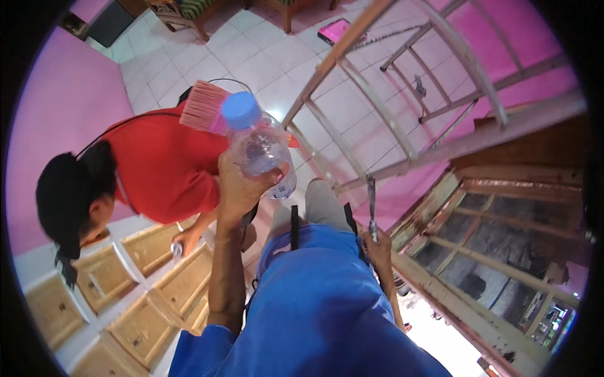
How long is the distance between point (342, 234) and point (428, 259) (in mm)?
943

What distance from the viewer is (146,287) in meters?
0.469

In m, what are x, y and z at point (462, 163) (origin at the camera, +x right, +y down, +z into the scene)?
(0.852, -0.159, 0.770)

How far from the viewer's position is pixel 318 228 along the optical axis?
1.728 feet

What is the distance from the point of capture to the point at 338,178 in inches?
48.83

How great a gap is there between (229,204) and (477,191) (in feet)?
4.537

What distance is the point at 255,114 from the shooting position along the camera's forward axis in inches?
5.94

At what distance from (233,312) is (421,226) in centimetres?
87.6

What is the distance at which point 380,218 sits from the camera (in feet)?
3.248

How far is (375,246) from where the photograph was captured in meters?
0.397

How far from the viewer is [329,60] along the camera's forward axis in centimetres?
47.3

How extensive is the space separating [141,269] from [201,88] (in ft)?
2.386

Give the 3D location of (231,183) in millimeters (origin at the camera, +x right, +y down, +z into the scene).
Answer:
(-90, -12, 234)

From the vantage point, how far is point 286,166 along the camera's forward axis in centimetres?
23.2

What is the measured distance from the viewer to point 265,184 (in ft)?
0.723

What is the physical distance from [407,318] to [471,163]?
3.941 ft

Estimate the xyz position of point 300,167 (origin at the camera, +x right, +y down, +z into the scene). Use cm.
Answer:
(-1.9, -16.5, 124.3)

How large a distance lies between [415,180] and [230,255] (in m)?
1.138
